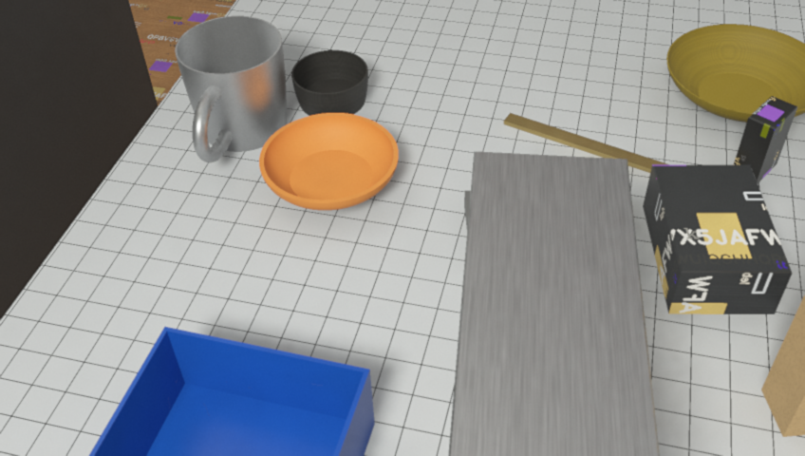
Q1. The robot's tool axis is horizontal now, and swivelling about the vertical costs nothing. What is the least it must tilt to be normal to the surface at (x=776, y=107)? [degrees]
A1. 90

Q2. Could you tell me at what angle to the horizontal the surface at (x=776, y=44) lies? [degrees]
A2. 53

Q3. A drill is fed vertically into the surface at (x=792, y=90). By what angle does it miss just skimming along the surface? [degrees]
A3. 56

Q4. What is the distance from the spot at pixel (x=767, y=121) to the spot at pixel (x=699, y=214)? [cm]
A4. 9.3

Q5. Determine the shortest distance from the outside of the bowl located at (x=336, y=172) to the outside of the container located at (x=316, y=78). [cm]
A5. 2.1

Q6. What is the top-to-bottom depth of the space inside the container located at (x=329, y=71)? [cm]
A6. 2.4

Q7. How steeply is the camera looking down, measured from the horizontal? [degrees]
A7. 45

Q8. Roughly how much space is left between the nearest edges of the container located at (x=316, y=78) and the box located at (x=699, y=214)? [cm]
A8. 22.0

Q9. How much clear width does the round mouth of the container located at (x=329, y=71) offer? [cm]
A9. 5.5

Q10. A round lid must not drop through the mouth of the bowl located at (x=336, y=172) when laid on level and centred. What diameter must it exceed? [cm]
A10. 8.8

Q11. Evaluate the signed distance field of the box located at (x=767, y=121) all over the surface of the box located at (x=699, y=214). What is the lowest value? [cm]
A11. 2.5

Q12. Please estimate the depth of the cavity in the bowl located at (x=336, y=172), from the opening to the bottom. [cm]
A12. 1.9

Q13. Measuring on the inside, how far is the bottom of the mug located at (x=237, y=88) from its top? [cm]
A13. 6.8

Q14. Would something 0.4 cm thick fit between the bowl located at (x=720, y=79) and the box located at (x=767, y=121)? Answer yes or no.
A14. Yes.

